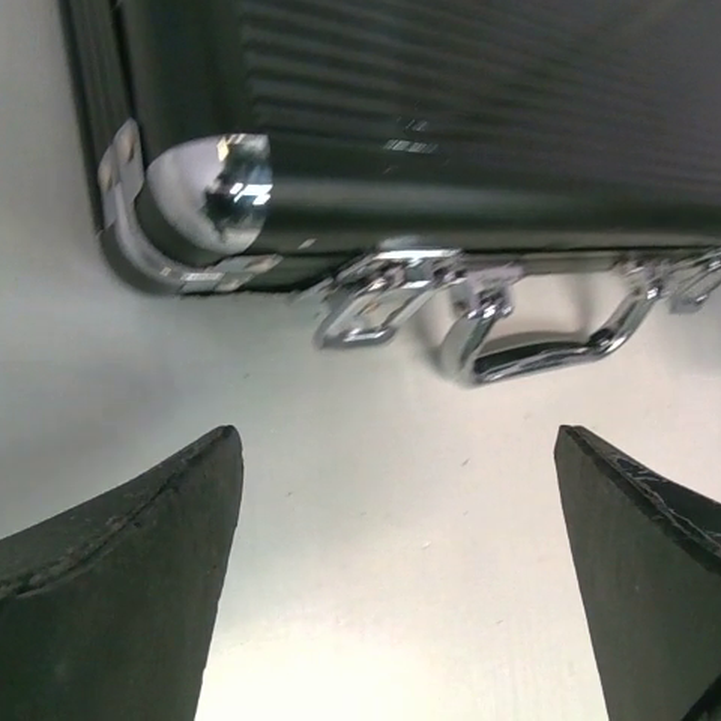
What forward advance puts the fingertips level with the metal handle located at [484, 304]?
Still 5.3 centimetres.

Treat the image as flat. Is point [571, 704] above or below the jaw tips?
Point [571, 704] appears below the jaw tips in the image.

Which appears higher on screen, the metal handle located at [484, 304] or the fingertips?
The metal handle located at [484, 304] is higher in the image.

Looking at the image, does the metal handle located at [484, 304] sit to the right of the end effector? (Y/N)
Y

